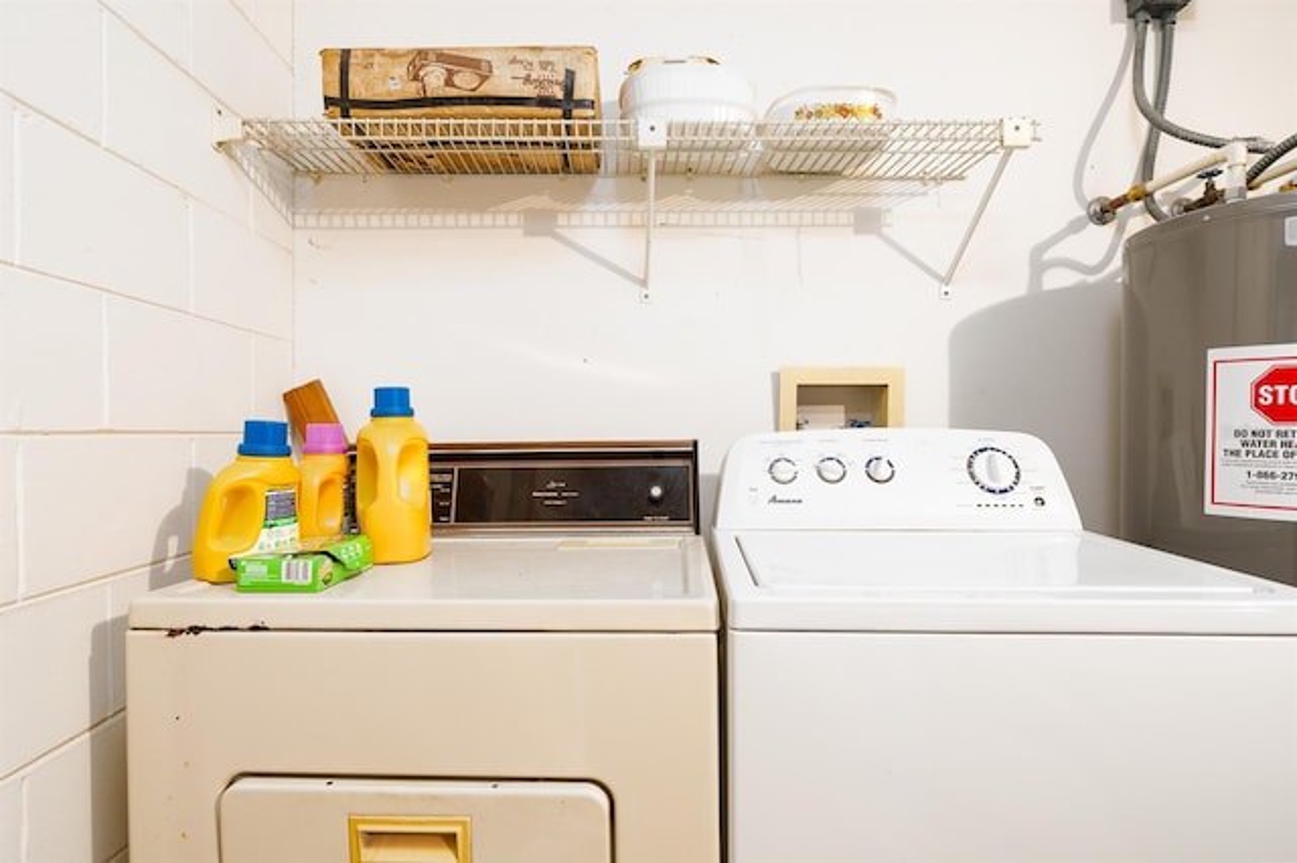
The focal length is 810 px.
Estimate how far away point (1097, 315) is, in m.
1.785
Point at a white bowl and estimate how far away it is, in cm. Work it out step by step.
Pixel: (685, 92)
Endpoints: (623, 86), (754, 98)
Size in the image = sqrt((754 - 623)^2 + (98 - 86)^2) = 132 px
True size: about 24.1 cm
Distance from the camera = focal length * true size / size in the image = 810 * 24.1 / 132 = 147.9 cm
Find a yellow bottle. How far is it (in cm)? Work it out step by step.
Pixel: (394, 481)
Endpoints: (388, 387), (400, 562)
Size in the image = sqrt((400 - 388)^2 + (562 - 387)^2) = 175 px
True size: about 27.1 cm
Distance from the camera = focal length * true size / size in the image = 810 * 27.1 / 175 = 125.4 cm
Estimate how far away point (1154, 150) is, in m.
1.732
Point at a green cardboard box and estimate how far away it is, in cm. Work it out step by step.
Pixel: (304, 566)
Endpoints: (236, 580), (371, 552)
Size in the image = sqrt((371 - 236)^2 + (580 - 552)^2) = 138 px
True size: about 17.9 cm
Distance from the camera = focal length * true size / size in the image = 810 * 17.9 / 138 = 105.1 cm
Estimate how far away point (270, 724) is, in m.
1.004
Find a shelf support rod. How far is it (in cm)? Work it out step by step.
Pixel: (651, 148)
Endpoints: (647, 300), (651, 118)
Size in the image = sqrt((651 - 647)^2 + (300 - 118)^2) = 182 px
True size: about 32.2 cm
Distance from the camera = focal length * true size / size in the image = 810 * 32.2 / 182 = 143.3 cm
